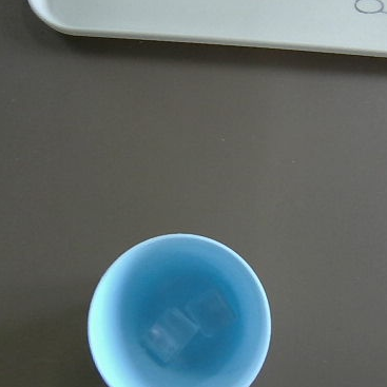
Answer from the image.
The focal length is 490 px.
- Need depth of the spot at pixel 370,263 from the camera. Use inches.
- About 11.4in
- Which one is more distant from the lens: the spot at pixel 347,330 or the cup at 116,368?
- The spot at pixel 347,330
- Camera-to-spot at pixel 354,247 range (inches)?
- About 11.5in
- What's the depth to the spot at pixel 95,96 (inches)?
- About 12.6in
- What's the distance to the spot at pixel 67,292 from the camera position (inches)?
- About 11.5in
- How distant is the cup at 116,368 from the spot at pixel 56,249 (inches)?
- About 4.3in
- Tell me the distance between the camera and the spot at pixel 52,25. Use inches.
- About 12.8in
